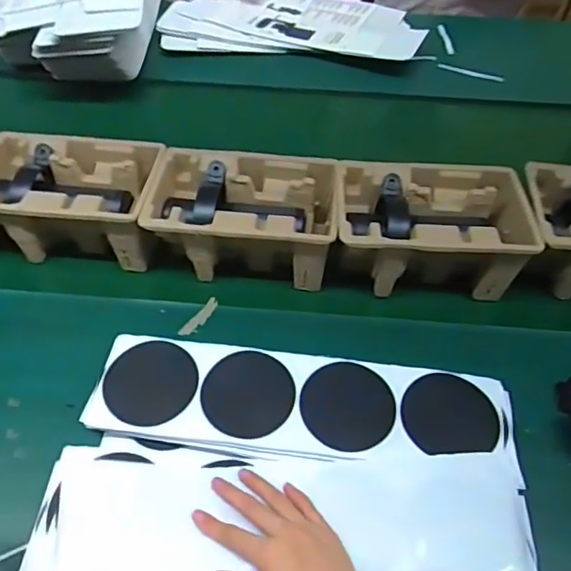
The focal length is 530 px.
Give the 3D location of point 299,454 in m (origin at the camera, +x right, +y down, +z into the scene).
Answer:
(0.013, 0.158, 0.493)

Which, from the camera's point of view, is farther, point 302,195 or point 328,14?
point 328,14

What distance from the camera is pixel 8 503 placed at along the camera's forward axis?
1.617 feet

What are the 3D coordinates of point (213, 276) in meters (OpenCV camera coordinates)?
(-0.091, -0.011, 0.670)

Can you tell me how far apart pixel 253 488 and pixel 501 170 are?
1.592ft

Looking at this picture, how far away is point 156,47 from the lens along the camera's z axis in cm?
104.9

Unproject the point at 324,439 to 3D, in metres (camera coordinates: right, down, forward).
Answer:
(0.037, 0.147, 0.500)

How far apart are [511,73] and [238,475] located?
95.8cm

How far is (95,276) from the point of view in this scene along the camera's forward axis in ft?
2.278

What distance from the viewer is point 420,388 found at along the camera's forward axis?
0.535 metres

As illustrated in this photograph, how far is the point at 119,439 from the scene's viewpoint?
1.737 feet

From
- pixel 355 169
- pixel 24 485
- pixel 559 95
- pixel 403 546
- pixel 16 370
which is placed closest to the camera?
pixel 403 546

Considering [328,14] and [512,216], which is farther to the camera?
[328,14]

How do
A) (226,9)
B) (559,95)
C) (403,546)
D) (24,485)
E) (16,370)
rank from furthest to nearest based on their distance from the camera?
(226,9) → (559,95) → (16,370) → (24,485) → (403,546)

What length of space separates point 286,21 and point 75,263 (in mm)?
717

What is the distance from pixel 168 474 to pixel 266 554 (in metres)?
0.119

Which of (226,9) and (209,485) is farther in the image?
(226,9)

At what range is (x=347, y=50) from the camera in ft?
3.307

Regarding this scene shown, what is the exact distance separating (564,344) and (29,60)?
975mm

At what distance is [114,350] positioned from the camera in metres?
0.571

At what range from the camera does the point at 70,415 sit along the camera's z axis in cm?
54.7

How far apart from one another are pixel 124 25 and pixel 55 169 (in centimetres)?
38.2

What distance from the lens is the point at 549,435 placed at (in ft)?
1.883
